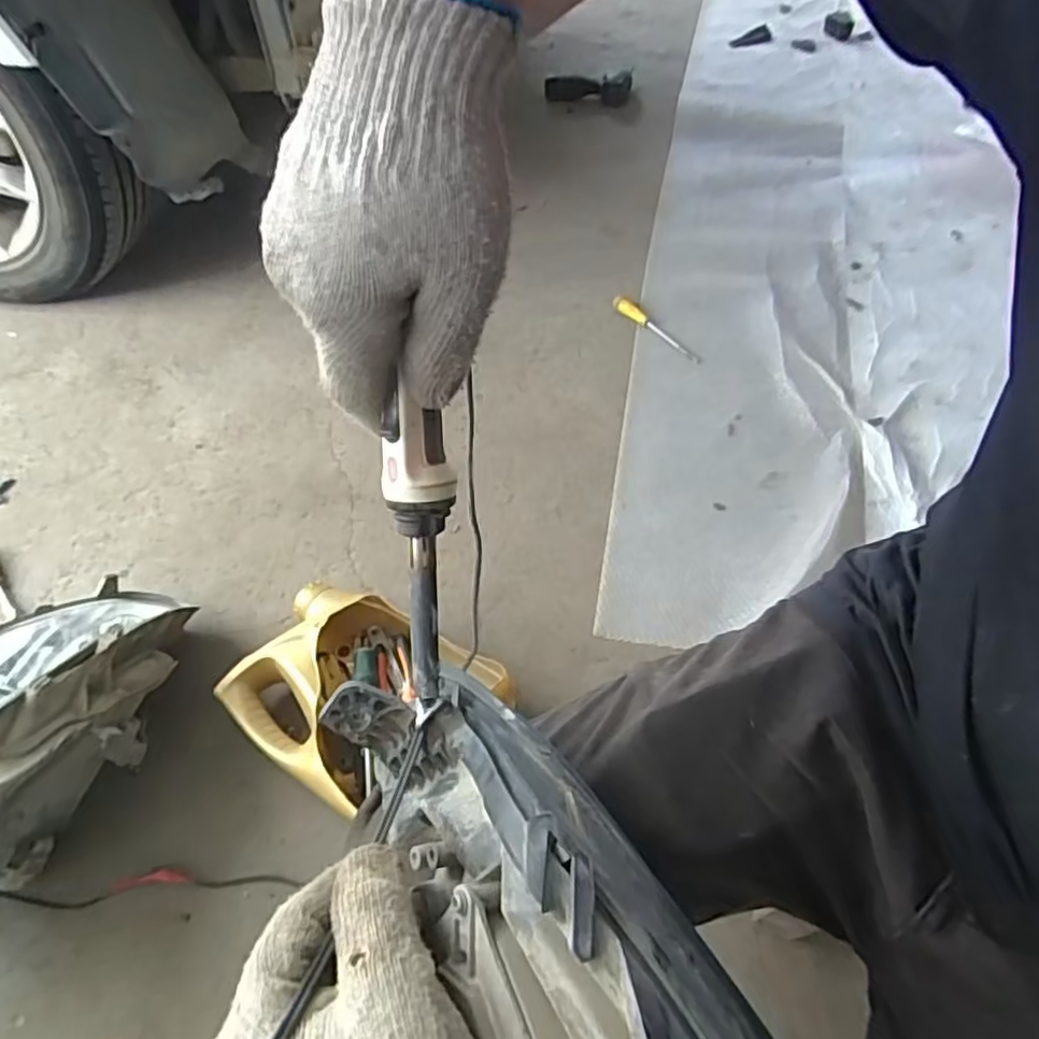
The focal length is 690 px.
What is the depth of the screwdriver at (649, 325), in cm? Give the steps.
Edges: (613, 302), (700, 359)
True span parallel to the image plane ≈ 17.7 cm
Apparent span = √((700 − 613)² + (359 − 302)²) = 104 px
Depth = focal length × true span ÷ apparent span = 690 × 17.7 ÷ 104 = 117.4 cm
